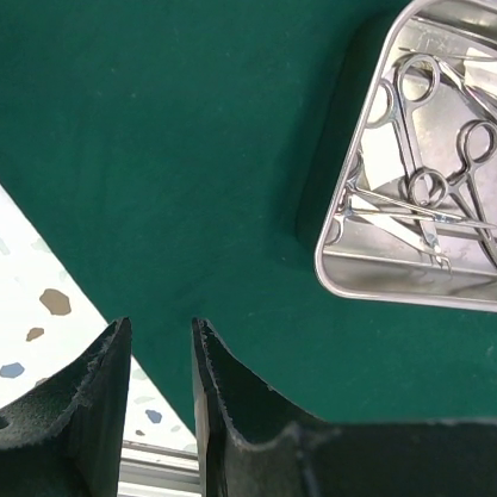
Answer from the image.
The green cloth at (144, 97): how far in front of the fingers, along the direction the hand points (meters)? 0.138m.
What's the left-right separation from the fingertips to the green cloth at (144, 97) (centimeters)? Left: 1.3cm.
